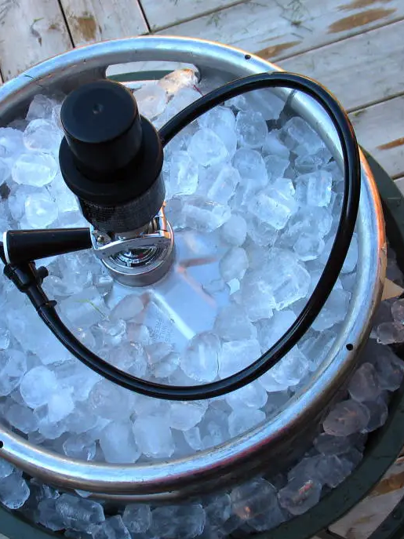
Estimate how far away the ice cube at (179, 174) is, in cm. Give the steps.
Edges: (180, 150), (180, 195)
True span ≈ 6.3 cm
Span in the image = 195 - 150 = 45 px
Focal length ≈ 620 px
Depth = focal length · true span / span in the image = 620 · 6.3 / 45 = 86.8 cm
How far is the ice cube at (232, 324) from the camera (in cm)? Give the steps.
Edges: (213, 329), (255, 329)
True span ≈ 5.3 cm
Span in the image = 255 - 213 = 42 px
Depth = focal length · true span / span in the image = 620 · 5.3 / 42 = 78.2 cm
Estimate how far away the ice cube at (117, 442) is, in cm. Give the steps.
Edges: (120, 421), (120, 463)
True span ≈ 5.3 cm
Span in the image = 463 - 421 = 42 px
Depth = focal length · true span / span in the image = 620 · 5.3 / 42 = 78.2 cm
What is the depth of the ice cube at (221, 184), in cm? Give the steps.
Edges: (227, 164), (214, 201)
True span ≈ 5.6 cm
Span in the image = √((227 - 214)² + (201 - 164)²) = 39 px
Depth = focal length · true span / span in the image = 620 · 5.6 / 39 = 89.0 cm
